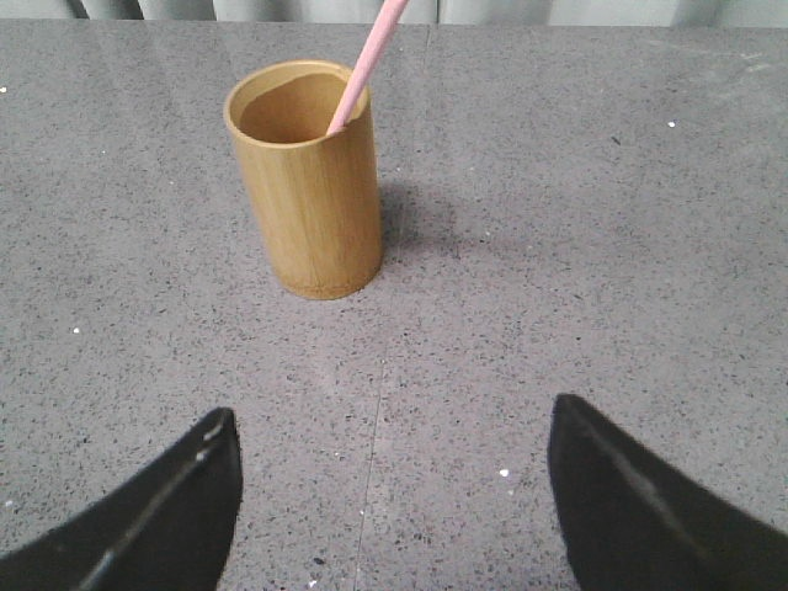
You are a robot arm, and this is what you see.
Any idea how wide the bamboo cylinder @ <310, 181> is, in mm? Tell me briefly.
In reality, the bamboo cylinder @ <310, 181> is 74 mm wide.
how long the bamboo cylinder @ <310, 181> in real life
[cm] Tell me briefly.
The maximum extent of the bamboo cylinder @ <310, 181> is roughly 14.7 cm.
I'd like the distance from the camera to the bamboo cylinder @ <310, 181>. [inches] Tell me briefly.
The distance between the lens and the bamboo cylinder @ <310, 181> is 12.7 in.
